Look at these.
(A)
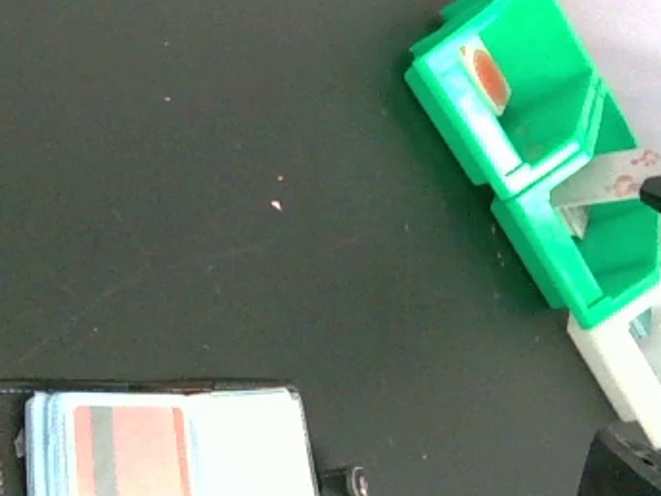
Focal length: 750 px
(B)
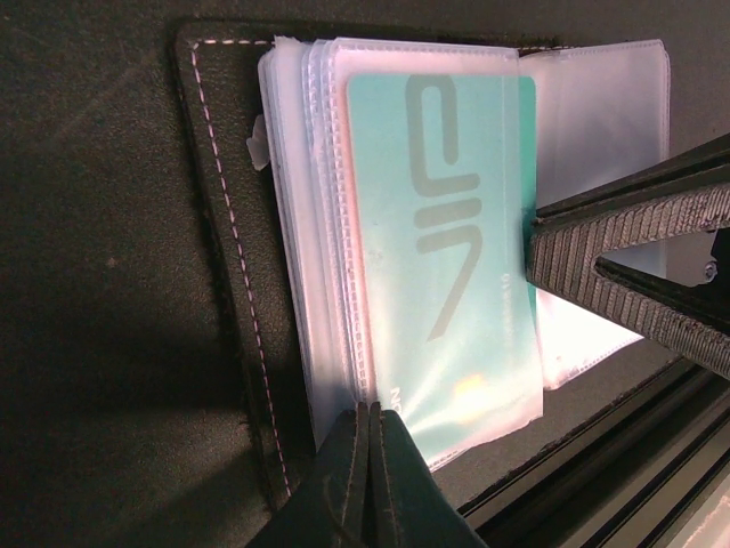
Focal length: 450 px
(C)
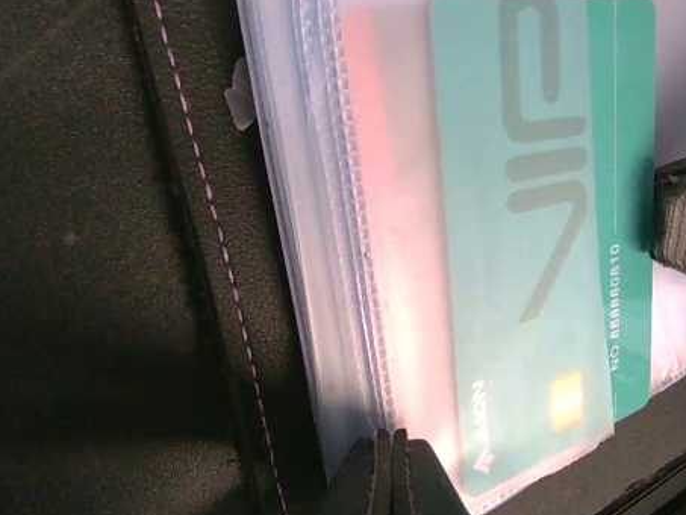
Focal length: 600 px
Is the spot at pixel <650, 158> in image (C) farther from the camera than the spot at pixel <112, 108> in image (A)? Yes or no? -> No.
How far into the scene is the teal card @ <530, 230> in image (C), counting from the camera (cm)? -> ~9.8 cm.
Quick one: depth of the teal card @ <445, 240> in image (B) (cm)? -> ~9.6 cm.
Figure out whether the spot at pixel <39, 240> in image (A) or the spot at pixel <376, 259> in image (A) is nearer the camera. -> The spot at pixel <39, 240> in image (A).
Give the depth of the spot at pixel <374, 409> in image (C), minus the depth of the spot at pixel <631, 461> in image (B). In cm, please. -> -11.1 cm.
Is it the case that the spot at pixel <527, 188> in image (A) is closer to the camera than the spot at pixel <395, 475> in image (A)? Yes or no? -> No.
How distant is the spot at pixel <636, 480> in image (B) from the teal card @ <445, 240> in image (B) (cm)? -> ~16.9 cm.
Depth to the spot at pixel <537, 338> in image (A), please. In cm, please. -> ~57.2 cm.
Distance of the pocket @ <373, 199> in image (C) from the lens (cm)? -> ~8.3 cm.
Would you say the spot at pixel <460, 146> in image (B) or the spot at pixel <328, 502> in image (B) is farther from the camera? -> The spot at pixel <460, 146> in image (B).
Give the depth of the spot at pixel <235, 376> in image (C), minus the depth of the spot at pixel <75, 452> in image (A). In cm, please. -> -15.5 cm.
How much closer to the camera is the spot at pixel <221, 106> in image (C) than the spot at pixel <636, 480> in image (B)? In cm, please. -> 11.0 cm.
